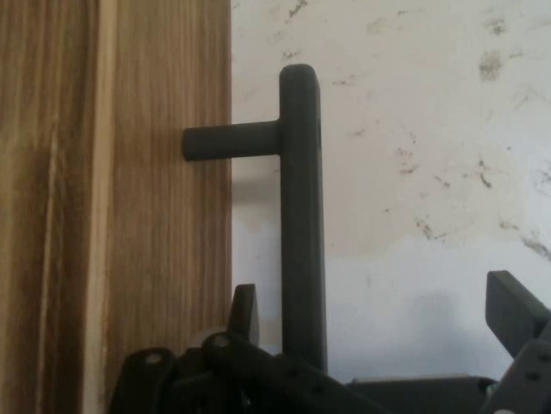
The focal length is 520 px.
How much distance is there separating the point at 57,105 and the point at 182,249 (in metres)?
0.078

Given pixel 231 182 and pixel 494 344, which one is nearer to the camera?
pixel 494 344

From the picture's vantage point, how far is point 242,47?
287 mm

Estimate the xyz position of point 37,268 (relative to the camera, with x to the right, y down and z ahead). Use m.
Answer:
(-0.064, 0.017, 0.140)

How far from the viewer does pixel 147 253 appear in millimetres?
177

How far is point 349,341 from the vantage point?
0.248 m

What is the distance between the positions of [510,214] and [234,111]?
146mm

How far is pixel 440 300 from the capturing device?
0.241 meters

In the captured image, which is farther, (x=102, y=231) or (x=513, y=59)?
(x=513, y=59)

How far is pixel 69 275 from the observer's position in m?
0.144

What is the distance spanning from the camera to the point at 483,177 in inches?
9.63

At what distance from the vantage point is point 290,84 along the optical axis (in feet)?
0.659

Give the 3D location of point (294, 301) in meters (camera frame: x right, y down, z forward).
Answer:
(0.007, 0.035, 0.190)

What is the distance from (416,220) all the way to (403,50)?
3.41 inches

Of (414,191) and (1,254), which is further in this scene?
(414,191)

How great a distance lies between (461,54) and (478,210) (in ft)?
0.252

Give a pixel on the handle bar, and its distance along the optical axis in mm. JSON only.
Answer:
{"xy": [301, 216], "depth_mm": 193}

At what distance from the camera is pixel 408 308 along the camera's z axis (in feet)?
0.801
